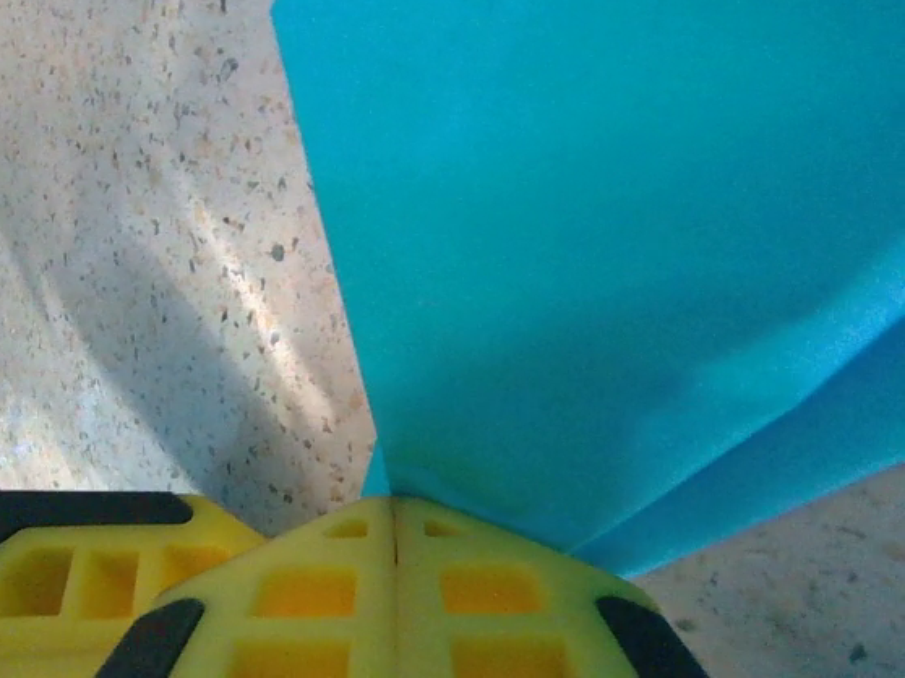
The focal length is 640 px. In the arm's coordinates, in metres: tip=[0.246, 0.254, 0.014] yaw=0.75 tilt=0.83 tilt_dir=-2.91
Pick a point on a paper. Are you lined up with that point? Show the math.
Paper: pixel (597, 192)
Spot straight below the gripper: (405, 527)
Gap right in the picture ≈ 0.030 m
Gap up in the picture ≈ 0.047 m
Picture right, in the arm's axes = (cos(yaw), sin(yaw)) = (cos(0.75), sin(0.75)) = (0.732, 0.682)
Picture up, in the arm's axes = (-sin(yaw), cos(yaw)) = (-0.682, 0.732)
Move = gap right * picture right + gap up * picture up = 0.030 * (0.732, 0.682) + 0.047 * (-0.682, 0.732) = (-0.010, 0.055) m
New position = tip + move = (0.246, 0.254) + (-0.010, 0.055) = (0.236, 0.309) m
Distance to move = sqrt((-0.010)^2 + 0.055^2) = 0.056 m
Lined up (within 0.02 m)? 0.056 >= 0.02, so no
